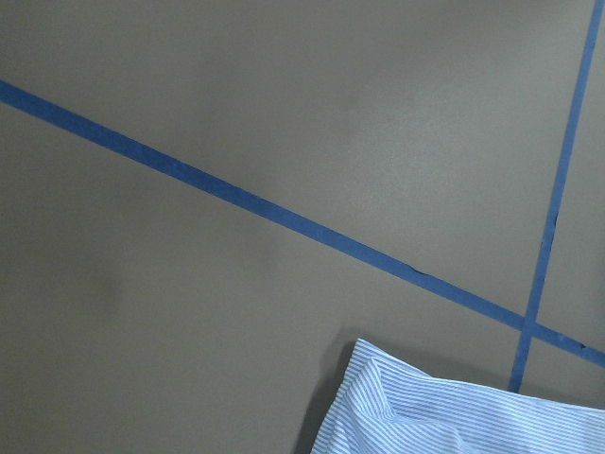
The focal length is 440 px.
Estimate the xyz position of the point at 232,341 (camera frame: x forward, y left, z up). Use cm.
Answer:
(23.7, 3.8, -6.1)

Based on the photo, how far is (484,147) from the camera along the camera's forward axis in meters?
0.307

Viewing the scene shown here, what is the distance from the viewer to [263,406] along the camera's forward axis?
239mm

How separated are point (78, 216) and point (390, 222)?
0.177m

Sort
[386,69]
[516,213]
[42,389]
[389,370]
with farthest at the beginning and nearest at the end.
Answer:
1. [516,213]
2. [386,69]
3. [389,370]
4. [42,389]

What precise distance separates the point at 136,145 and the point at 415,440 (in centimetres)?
22.0

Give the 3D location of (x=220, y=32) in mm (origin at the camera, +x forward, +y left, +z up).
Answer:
(255, 48, 114)

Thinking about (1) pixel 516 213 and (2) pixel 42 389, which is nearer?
(2) pixel 42 389

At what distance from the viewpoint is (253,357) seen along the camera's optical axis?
0.240 meters

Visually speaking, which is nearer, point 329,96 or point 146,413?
point 146,413

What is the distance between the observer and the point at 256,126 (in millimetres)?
256

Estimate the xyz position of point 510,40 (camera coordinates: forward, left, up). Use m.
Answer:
(0.327, -0.155, 0.141)

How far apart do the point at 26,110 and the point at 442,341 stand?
26.8 centimetres

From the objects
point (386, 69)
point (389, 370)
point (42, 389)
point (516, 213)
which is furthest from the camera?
point (516, 213)

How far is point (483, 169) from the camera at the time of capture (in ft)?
0.998

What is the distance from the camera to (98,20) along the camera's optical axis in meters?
0.234

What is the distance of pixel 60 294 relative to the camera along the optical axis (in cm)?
21.5

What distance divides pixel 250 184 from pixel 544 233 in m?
0.215

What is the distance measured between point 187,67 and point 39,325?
0.155 meters

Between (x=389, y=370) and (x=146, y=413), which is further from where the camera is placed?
(x=389, y=370)

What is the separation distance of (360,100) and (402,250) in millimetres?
98

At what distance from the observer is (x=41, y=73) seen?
22.3cm

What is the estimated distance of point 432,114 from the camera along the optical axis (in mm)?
296
